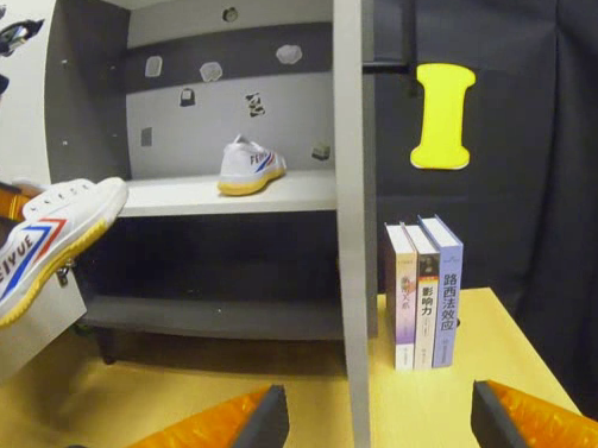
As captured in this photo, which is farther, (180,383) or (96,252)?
(96,252)

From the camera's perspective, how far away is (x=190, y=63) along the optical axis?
69.9cm

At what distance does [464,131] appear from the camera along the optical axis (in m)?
0.88

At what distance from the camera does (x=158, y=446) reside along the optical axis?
0.310 feet

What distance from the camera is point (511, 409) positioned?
10.1cm

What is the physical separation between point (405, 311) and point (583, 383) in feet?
2.42

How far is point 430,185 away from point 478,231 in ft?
0.71

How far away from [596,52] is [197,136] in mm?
992

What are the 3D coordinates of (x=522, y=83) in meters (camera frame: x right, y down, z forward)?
(0.583, -0.438, 0.834)

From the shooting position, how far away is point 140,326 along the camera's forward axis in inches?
21.62

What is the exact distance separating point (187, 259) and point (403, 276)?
1.546 feet

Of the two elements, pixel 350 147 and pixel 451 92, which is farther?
pixel 451 92

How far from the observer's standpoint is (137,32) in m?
0.68

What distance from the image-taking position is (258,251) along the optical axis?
0.80 metres

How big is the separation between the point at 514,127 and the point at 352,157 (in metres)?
0.90

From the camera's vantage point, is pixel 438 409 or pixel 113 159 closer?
pixel 438 409

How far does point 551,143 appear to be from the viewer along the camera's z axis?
2.917 ft

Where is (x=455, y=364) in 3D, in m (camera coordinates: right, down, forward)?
(0.256, 0.274, 0.568)

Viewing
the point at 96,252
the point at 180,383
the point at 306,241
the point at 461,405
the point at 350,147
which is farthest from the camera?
the point at 306,241

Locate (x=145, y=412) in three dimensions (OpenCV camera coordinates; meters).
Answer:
(-0.260, 0.331, 0.501)

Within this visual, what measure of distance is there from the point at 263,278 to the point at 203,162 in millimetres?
296

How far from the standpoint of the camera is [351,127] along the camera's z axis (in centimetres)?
20.0

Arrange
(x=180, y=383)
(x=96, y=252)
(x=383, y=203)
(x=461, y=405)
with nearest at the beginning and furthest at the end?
(x=461, y=405) < (x=180, y=383) < (x=96, y=252) < (x=383, y=203)
